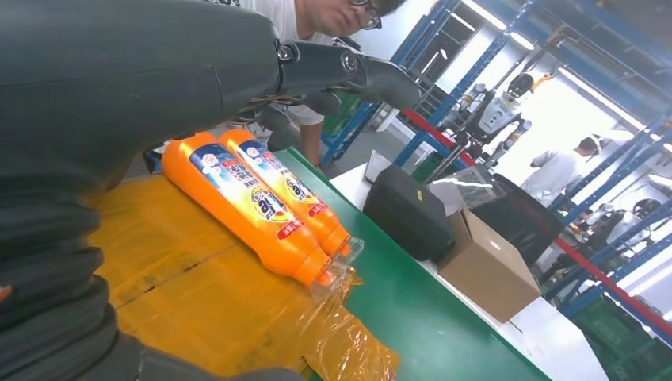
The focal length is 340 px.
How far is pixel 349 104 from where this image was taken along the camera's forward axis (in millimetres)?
2578
